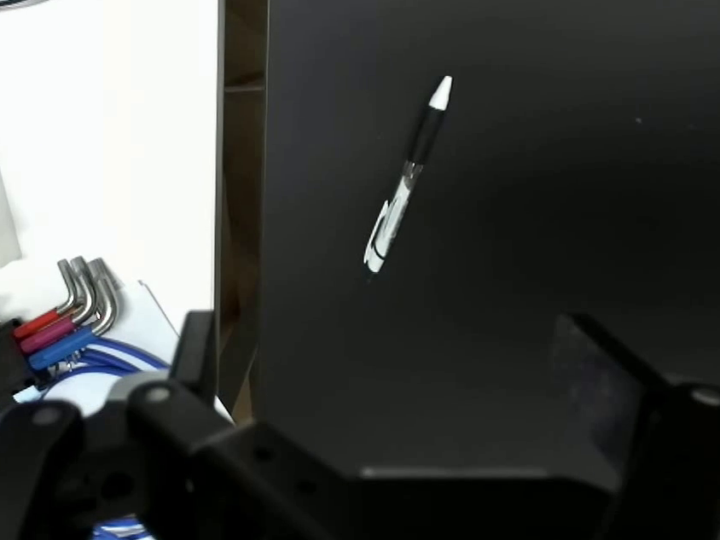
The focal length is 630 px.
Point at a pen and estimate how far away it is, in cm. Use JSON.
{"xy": [390, 218], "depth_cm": 40.5}
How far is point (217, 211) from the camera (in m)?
0.458
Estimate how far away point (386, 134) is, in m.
0.390
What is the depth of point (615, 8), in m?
0.346
